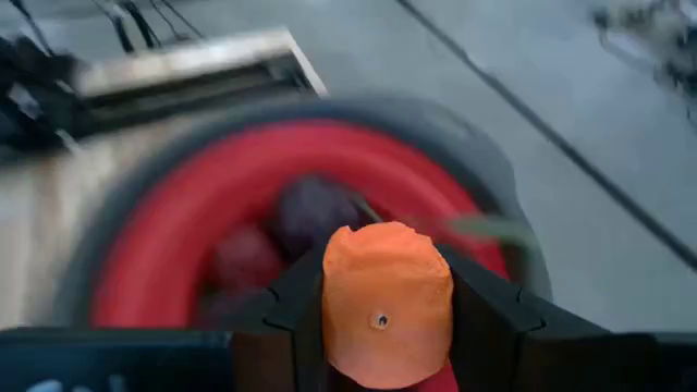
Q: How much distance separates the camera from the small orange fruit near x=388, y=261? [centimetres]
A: About 8.6 centimetres.
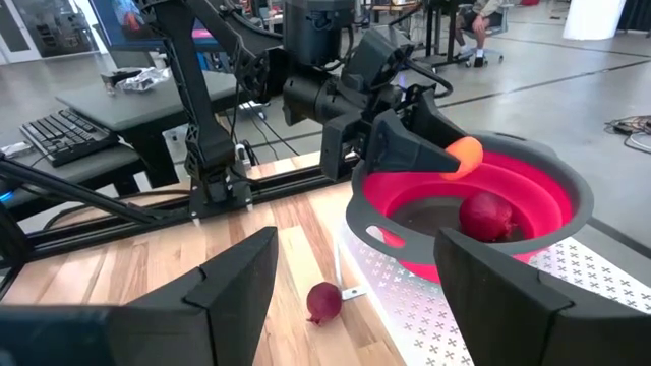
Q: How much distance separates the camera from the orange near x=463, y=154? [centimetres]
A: About 30.5 centimetres.
